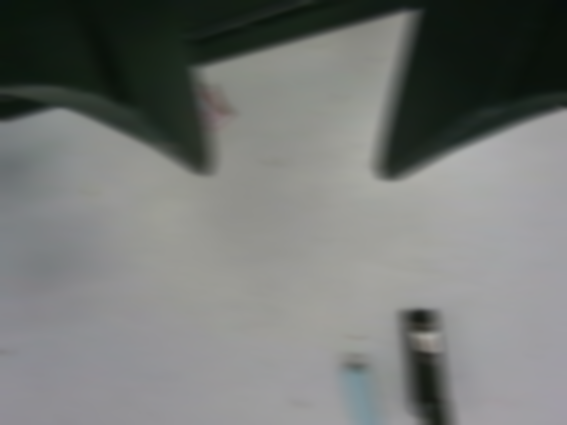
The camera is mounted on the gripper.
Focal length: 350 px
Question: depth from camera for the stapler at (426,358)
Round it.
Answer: ~38 centimetres

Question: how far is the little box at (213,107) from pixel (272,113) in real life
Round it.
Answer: ~6 centimetres

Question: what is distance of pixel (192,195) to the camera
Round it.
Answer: ~41 centimetres

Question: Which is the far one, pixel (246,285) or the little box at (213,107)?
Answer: Pixel (246,285)

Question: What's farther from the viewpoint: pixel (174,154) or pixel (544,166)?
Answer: Pixel (544,166)

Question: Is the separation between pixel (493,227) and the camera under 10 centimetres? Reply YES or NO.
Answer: NO

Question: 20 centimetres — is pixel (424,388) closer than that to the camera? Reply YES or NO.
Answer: NO

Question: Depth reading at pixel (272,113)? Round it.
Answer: ~37 centimetres

